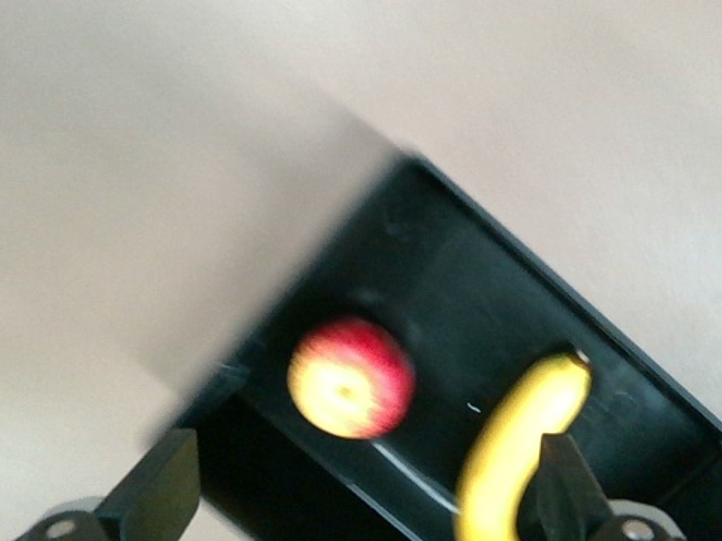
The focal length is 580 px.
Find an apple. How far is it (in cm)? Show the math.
Pixel: (352, 378)
Edge pixels: (329, 432), (373, 323)
Span in pixels = √((373 - 329)² + (432 - 323)²) = 118 px
Actual span ≈ 7.5 cm
Depth = focal length × actual span / span in pixels = 580 × 7.5 / 118 = 36.9 cm
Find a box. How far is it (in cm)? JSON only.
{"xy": [475, 276], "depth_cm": 40.8}
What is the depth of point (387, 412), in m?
0.364
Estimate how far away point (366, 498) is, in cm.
44.5
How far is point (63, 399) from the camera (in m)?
0.459
